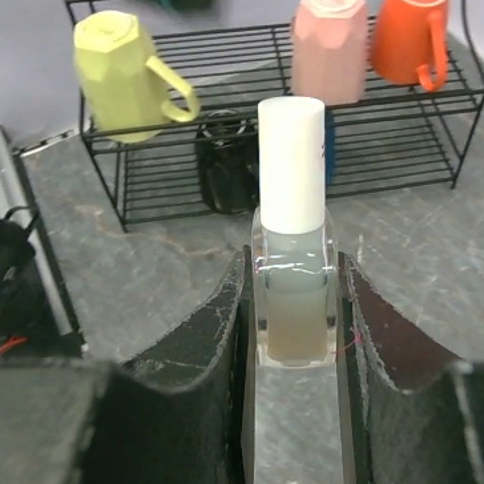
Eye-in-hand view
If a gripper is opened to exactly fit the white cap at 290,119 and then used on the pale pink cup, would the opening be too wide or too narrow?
too narrow

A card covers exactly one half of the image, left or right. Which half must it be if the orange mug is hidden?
right

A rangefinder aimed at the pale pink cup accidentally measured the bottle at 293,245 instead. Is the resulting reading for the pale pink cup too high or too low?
too low

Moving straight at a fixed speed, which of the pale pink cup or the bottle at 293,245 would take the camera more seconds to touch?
the pale pink cup

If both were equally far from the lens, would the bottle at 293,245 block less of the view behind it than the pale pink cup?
yes

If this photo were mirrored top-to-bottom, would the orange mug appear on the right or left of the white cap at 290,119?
right

